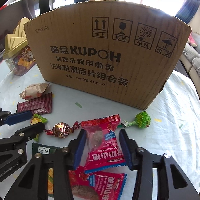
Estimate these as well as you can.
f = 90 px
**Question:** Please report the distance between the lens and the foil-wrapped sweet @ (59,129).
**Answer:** 121 mm

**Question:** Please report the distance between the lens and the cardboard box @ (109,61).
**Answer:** 103 mm

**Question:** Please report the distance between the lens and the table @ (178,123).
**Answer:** 138 mm

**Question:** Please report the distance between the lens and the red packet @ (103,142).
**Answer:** 99 mm

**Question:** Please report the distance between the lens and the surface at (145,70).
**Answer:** 92 mm

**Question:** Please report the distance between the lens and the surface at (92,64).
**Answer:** 116 mm

